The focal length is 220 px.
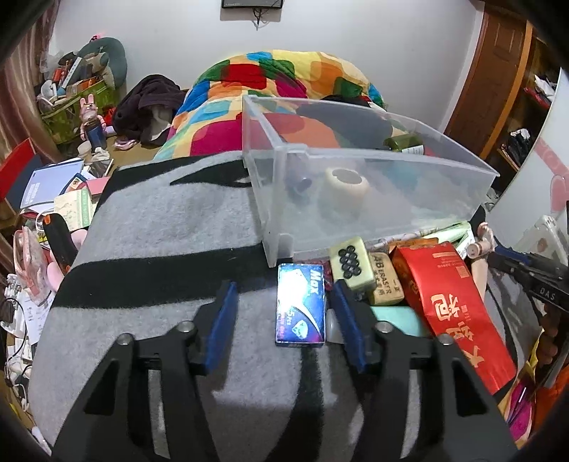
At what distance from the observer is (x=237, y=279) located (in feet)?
0.441

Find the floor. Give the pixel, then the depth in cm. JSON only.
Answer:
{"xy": [131, 155], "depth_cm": 64.4}

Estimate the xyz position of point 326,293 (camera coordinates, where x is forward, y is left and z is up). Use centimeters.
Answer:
(12.9, -2.5, -3.9)

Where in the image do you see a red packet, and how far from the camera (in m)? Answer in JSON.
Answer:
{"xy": [452, 302], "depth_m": 0.102}

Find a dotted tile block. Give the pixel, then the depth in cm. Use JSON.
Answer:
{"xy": [351, 261], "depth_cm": 13.1}

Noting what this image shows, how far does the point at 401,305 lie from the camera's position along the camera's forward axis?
0.420 feet

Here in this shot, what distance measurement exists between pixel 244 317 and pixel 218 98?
25.44 inches

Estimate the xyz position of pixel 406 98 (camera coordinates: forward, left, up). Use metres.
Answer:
(1.587, -1.168, 1.255)

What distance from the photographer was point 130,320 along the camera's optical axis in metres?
0.101

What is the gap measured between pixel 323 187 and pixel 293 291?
60 millimetres

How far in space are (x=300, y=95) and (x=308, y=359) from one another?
81.4 cm

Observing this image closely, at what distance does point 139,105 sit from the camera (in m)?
0.581

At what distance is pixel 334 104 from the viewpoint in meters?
0.219

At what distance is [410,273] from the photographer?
0.399 feet

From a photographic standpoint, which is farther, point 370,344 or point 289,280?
point 289,280

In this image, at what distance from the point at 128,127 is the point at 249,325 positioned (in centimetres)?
91.9

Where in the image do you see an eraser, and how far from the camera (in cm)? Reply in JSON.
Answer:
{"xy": [385, 282], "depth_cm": 13.3}

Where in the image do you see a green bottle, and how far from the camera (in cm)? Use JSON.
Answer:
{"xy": [403, 141], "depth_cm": 24.5}

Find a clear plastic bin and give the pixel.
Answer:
[391,156]

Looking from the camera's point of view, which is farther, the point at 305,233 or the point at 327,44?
the point at 327,44

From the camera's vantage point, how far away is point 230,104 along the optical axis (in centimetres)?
52.4

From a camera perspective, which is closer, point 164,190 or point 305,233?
point 305,233

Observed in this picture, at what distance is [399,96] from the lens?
156.8cm
